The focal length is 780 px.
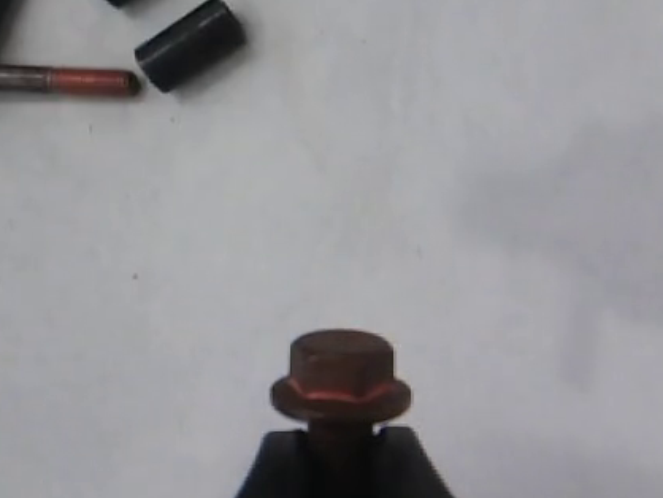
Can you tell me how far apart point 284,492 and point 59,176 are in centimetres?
21.0

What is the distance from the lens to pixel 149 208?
0.889 feet

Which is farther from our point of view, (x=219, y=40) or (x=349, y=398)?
(x=219, y=40)

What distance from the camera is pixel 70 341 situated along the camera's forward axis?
0.275 m

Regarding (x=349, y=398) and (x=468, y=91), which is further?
(x=468, y=91)

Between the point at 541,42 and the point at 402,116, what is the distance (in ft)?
0.164

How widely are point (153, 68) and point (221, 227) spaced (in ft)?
0.187

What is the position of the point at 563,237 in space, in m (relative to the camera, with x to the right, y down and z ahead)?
(0.074, -0.004, 0.249)

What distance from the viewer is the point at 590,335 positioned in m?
0.248

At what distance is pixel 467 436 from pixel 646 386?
58 millimetres

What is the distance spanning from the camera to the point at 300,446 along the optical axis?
0.107 m

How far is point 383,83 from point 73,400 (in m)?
0.154

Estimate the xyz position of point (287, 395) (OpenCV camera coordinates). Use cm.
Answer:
(-0.6, 1.9, 10.3)

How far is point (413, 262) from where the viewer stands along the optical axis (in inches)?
10.09

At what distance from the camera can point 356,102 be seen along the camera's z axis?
25.9cm

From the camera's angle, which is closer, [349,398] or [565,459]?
[349,398]

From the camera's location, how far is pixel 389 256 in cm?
25.8

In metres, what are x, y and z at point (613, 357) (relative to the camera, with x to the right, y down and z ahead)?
(0.089, 0.034, 0.247)

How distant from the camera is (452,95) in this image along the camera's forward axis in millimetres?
254

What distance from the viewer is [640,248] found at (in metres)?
0.245

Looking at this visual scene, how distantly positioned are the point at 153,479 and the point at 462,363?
0.114 meters
